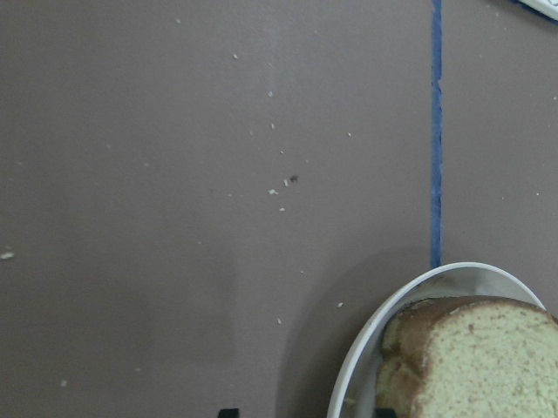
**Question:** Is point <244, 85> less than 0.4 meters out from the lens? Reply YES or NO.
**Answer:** YES

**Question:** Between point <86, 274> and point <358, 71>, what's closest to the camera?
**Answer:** point <86, 274>

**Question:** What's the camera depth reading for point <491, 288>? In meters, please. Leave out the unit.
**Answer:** 0.257

